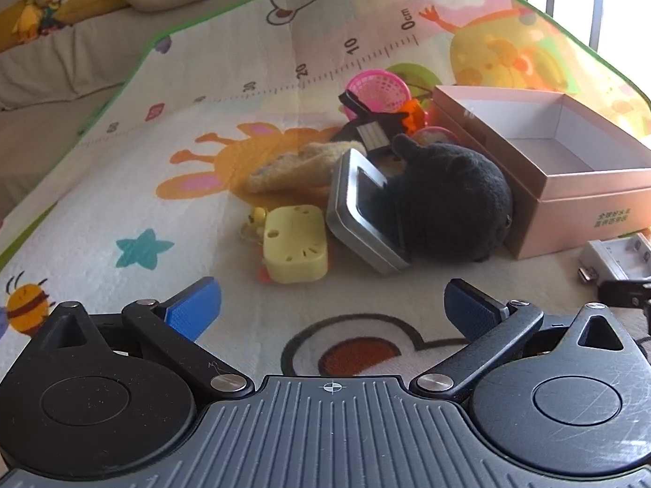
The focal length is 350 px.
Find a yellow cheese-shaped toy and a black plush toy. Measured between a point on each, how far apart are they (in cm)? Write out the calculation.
Yellow cheese-shaped toy: pixel (295, 243), depth ≈ 20.7 cm
Black plush toy: pixel (453, 196), depth ≈ 19.5 cm
Gap in the image plane ≈ 9.6 cm
Depth gap = 20.7 − 19.5 = 1.2 cm
Straight-line distance = √(gap in the image plane² + depth gap²) = √(9.6² + 1.2²) = 9.7 cm
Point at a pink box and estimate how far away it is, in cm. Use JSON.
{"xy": [581, 180], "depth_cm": 19.3}
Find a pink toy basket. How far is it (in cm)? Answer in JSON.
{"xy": [378, 89], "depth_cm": 41.4}
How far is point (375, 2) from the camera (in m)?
0.546
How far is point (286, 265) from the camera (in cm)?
19.5
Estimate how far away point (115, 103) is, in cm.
64.8
